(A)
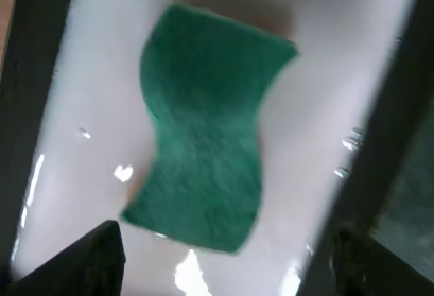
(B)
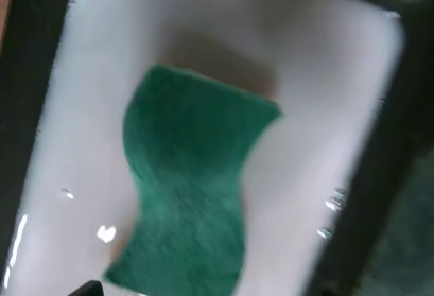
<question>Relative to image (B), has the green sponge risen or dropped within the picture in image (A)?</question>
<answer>risen</answer>
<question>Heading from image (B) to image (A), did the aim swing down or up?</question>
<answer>down</answer>
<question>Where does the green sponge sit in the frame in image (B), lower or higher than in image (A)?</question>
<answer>lower</answer>
